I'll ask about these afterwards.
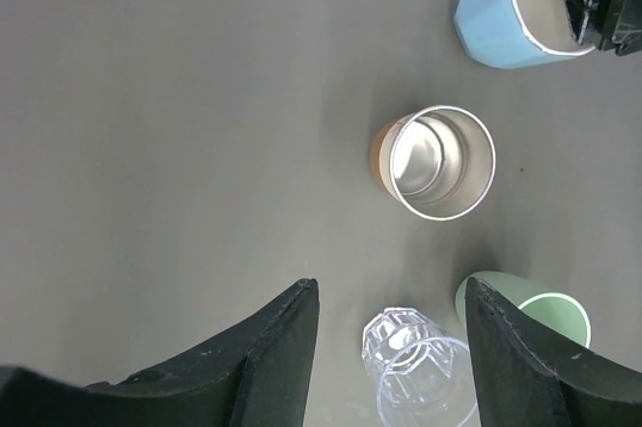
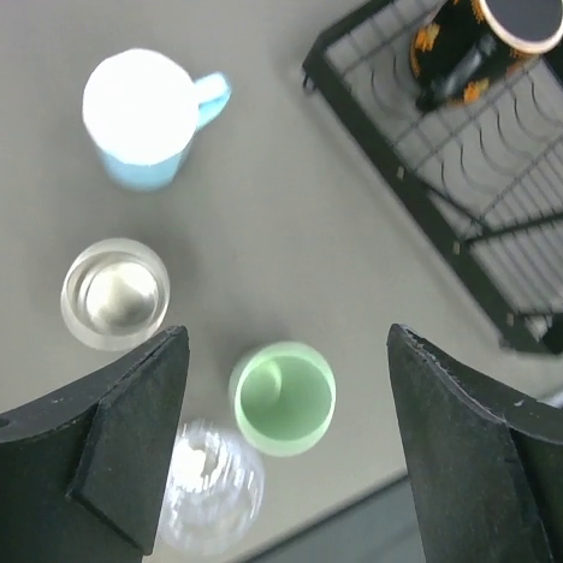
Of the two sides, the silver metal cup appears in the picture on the left.
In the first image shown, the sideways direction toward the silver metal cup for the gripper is right.
